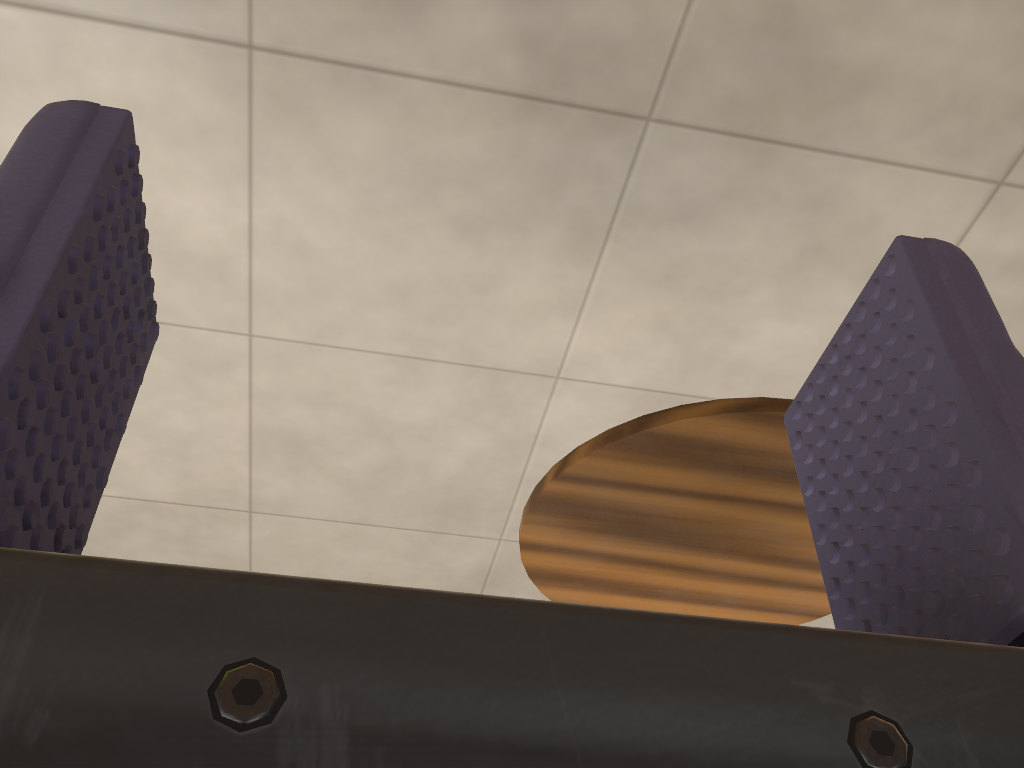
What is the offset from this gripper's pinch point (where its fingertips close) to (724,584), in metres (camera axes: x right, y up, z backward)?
(0.189, -0.191, -0.718)

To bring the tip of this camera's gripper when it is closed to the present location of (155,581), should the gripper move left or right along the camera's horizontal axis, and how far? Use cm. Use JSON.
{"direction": "left", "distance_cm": 2.4}

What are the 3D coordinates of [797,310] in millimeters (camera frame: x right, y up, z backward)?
(441, 114, -1478)

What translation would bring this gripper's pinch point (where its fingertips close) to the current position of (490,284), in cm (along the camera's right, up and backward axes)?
(-3.2, 13.6, -130.7)

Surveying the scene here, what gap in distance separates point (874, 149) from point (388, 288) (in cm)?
70.8

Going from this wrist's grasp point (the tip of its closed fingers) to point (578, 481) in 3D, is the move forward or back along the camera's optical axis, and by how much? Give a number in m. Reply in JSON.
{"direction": "forward", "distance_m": 0.604}

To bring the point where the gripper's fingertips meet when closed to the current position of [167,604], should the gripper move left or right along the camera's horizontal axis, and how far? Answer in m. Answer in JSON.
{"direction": "left", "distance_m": 0.022}

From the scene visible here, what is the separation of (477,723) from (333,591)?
13mm

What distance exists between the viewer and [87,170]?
101mm

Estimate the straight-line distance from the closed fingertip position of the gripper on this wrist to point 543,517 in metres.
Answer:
0.65

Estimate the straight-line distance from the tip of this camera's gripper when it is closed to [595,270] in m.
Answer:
1.30

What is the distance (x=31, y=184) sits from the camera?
9.7 cm

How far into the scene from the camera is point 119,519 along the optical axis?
1900 millimetres

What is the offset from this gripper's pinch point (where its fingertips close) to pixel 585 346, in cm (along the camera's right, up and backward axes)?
(11.9, 4.7, -140.6)

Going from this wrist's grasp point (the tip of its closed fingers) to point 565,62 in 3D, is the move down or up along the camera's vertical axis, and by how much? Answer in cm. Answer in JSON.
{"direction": "up", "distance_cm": 37.9}

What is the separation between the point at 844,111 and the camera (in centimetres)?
121.9

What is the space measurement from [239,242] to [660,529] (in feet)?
2.79

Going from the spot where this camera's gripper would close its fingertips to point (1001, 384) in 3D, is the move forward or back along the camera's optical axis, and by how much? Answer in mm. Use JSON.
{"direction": "back", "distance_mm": 25}

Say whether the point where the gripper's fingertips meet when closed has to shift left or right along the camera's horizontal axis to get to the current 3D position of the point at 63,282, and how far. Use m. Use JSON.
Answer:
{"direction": "left", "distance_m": 0.044}

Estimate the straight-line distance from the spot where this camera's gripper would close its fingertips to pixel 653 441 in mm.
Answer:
579
